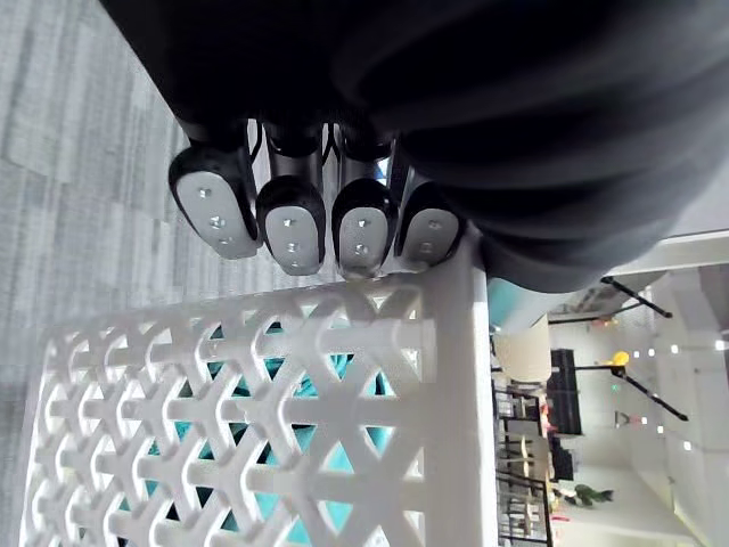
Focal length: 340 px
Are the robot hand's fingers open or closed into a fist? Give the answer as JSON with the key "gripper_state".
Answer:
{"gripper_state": "open"}
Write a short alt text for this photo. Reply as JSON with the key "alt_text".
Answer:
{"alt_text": "A black robotic hand with grey fingertip pads at the edge of a white openwork basket, with a bright room in the background"}
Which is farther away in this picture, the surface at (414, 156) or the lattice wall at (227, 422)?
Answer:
The lattice wall at (227, 422)
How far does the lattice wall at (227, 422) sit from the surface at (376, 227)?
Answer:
Approximately 94mm
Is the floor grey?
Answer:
Yes, the floor is grey.
